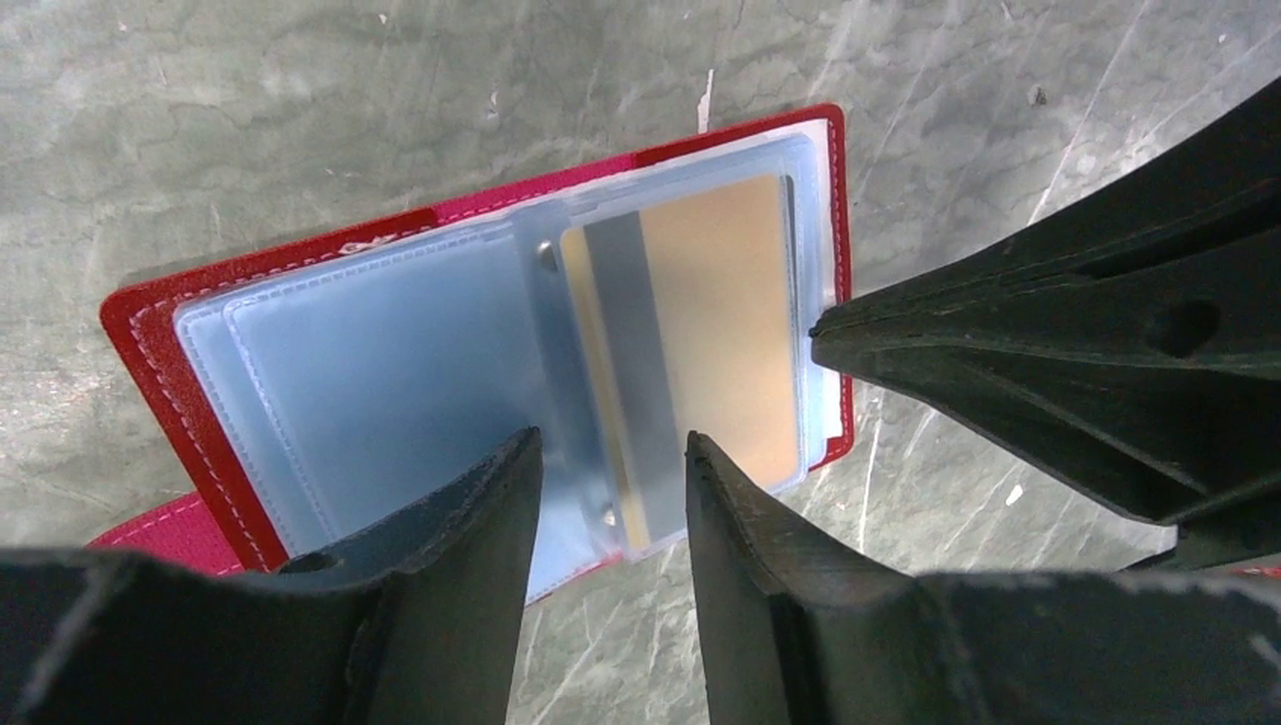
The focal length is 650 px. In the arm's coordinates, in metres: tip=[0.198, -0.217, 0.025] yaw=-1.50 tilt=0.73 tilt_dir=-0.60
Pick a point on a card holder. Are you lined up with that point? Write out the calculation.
Card holder: pixel (594, 316)
Spot straight below the gripper: (600, 433)
Offset right in the picture ≈ -0.001 m
Offset up in the picture ≈ 0.029 m
Picture right, in the arm's axes = (cos(yaw), sin(yaw)) = (cos(-1.50), sin(-1.50)) = (0.071, -0.997)
Picture up, in the arm's axes = (-sin(yaw), cos(yaw)) = (0.997, 0.071)
Move = offset right · picture right + offset up · picture up = -0.001 · (0.071, -0.997) + 0.029 · (0.997, 0.071) = (0.029, 0.003) m
New position = tip + move = (0.198, -0.217) + (0.029, 0.003) = (0.227, -0.214) m
Distance to move = √(0.029² + 0.003²) = 0.029 m
Lined up (within 0.02 m)? 0.029 ≥ 0.02, so no
